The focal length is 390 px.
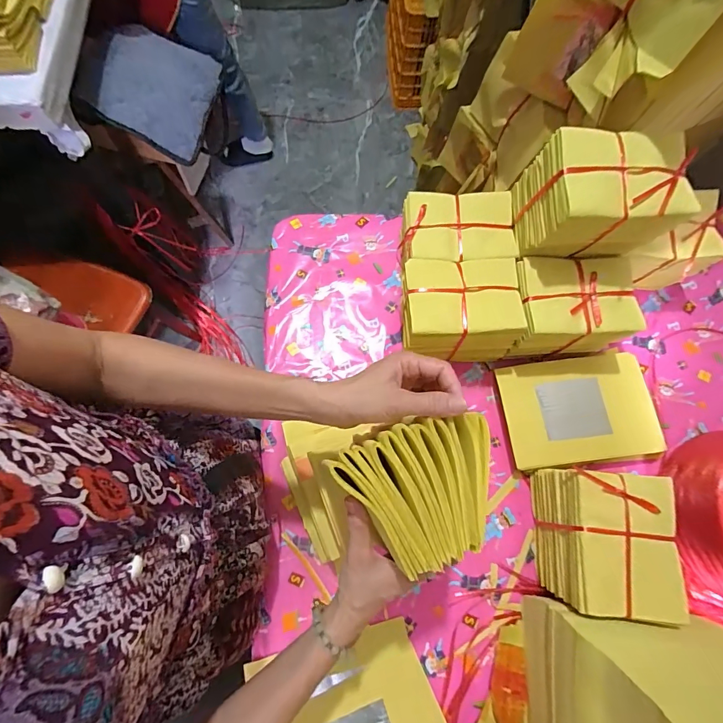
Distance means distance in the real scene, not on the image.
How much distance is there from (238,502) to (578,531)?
0.412 metres

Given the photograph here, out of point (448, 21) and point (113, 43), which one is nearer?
point (113, 43)

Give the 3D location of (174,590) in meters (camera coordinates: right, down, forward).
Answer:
(-0.130, 0.160, 0.269)

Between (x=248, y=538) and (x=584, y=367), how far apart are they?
1.845ft

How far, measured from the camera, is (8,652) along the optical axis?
17.0 cm

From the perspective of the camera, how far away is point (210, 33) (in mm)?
1099

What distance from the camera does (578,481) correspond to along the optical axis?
19.37 inches

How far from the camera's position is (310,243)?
0.716 meters

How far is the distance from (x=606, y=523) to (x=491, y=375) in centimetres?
26.6

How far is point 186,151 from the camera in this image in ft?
3.282

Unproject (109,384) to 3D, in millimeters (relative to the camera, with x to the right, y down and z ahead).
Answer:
(-223, 20, 342)

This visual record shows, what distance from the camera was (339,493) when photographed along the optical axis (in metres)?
0.481

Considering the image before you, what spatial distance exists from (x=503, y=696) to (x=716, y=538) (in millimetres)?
374

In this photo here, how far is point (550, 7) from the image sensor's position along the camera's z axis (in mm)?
529

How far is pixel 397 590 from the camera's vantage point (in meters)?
0.359

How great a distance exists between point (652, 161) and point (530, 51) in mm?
281

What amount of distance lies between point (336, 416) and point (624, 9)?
0.613 m

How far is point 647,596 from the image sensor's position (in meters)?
0.459

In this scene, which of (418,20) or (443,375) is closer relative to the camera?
(443,375)

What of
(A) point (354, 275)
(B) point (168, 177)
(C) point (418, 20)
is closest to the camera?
(A) point (354, 275)

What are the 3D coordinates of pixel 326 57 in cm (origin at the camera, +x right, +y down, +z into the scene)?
(-15.2, -133.5, 169.8)

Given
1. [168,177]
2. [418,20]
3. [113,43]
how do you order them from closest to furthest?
[113,43], [168,177], [418,20]

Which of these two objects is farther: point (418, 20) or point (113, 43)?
point (418, 20)
